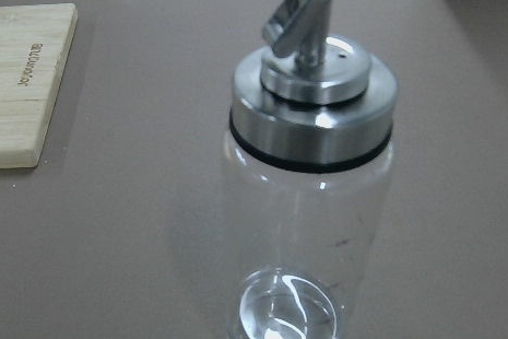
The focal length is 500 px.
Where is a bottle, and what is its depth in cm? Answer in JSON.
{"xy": [309, 144], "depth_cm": 14.5}
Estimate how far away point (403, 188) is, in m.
0.354
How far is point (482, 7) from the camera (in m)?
0.536
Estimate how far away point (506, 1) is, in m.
0.545
